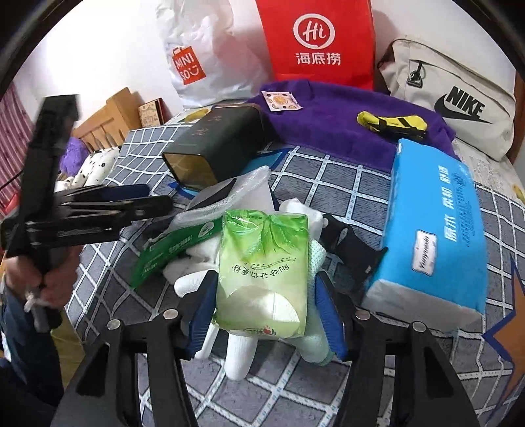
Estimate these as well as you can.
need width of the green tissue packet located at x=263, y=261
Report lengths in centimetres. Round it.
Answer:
Something like 5 cm.
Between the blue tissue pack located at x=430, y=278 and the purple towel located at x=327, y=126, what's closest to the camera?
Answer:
The blue tissue pack sits closer.
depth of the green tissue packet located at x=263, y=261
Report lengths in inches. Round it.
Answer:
Around 4 in.
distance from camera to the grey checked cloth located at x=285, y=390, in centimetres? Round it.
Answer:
Its depth is about 11 cm.
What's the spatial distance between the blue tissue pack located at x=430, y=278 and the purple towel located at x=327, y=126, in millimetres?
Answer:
approx 198 mm
